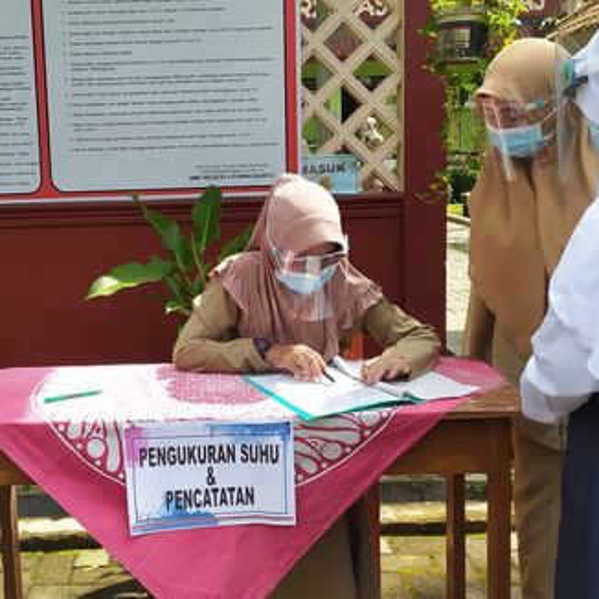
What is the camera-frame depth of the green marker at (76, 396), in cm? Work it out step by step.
Edges: (42, 401), (102, 390)
Real span across the line of sight ~ 14.3 cm
Apparent span = sqrt((102 - 42)**2 + (401 - 390)**2) = 61 px
Focal length ~ 910 px
Distance = focal length * real span / apparent span = 910 * 14.3 / 61 = 213.3 cm
